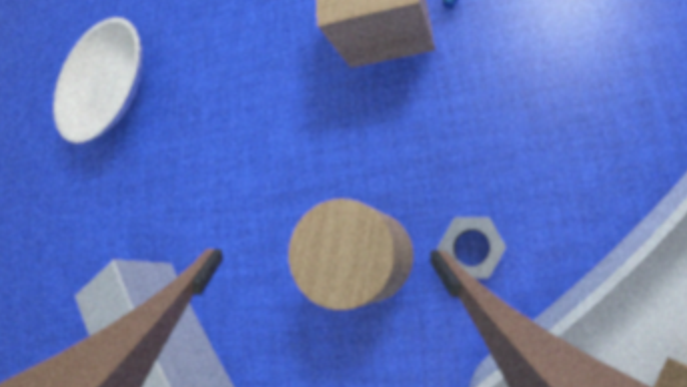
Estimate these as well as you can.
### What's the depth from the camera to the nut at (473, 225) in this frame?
18.3 cm.

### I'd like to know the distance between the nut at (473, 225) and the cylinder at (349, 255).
5.5 cm.

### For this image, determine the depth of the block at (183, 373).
19.6 cm.

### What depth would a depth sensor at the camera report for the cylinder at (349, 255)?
17.0 cm.

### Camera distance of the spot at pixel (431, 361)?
19.2 cm.

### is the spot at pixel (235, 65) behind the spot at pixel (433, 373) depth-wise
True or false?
True.

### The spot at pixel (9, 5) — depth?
40.4 cm.

